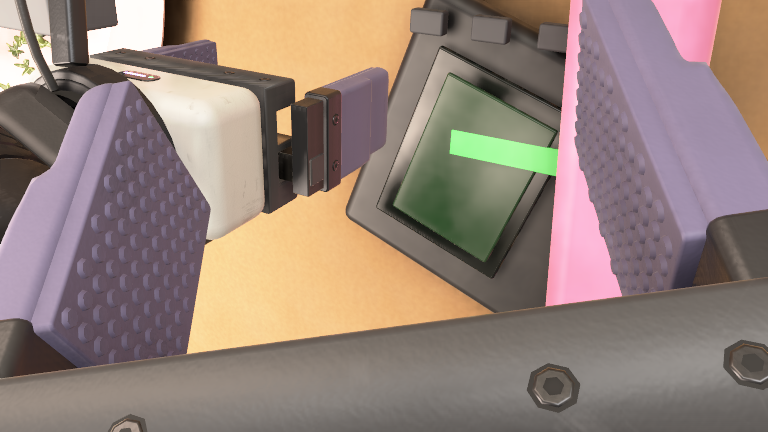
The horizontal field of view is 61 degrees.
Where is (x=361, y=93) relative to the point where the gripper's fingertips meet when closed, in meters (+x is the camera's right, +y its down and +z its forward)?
(-0.007, -0.033, 0.155)

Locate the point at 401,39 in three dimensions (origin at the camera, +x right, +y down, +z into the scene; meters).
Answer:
(0.014, -0.141, 0.524)

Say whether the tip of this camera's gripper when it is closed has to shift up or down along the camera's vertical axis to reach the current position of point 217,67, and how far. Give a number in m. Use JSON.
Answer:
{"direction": "up", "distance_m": 0.042}

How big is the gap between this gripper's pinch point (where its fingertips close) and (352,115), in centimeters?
15.4

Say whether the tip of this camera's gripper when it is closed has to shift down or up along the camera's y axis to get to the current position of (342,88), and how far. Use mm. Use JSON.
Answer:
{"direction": "up", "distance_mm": 33}

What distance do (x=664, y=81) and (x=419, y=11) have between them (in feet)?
1.294

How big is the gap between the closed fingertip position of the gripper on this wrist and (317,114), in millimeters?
133

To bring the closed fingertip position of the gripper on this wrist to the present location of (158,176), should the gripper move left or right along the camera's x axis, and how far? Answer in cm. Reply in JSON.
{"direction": "left", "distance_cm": 4.0}

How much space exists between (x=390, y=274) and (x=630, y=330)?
1.830ft

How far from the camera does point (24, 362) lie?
0.281 ft

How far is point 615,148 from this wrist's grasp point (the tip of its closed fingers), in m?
0.048

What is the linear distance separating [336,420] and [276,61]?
1.827 feet

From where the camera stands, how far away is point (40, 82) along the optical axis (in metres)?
0.234

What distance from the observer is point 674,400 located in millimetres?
59

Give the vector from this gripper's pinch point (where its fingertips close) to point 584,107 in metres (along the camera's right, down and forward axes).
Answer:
(0.039, 0.000, -0.010)

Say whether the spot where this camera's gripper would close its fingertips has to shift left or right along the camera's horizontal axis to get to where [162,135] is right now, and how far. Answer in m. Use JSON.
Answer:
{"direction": "left", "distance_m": 0.040}

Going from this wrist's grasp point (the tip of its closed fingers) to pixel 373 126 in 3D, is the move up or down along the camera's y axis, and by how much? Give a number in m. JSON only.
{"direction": "up", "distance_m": 0.022}

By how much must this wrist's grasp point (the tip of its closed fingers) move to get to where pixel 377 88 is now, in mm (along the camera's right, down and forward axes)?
(0, -39, 172)

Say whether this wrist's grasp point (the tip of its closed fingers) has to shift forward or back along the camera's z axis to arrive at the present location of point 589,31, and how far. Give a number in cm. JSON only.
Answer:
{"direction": "back", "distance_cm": 2.1}

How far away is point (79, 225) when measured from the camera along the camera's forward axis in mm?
99
